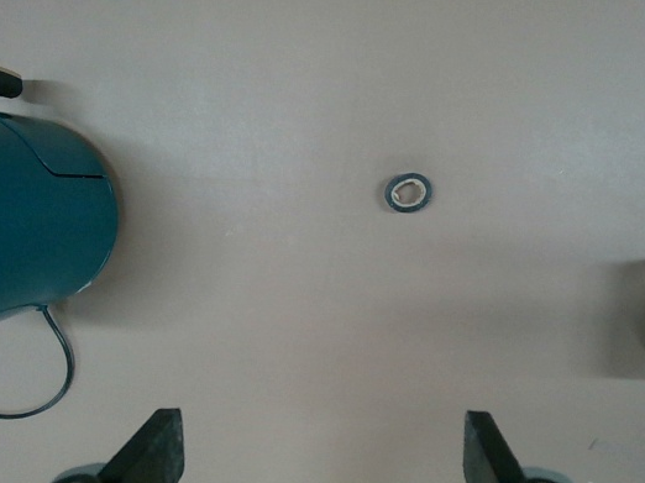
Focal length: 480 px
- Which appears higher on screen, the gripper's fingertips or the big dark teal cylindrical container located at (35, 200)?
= the big dark teal cylindrical container located at (35, 200)
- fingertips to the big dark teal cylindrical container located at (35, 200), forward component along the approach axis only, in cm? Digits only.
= 29.2
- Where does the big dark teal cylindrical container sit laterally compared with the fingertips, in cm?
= left by 29.0
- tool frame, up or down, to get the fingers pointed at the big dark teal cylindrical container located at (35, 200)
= up
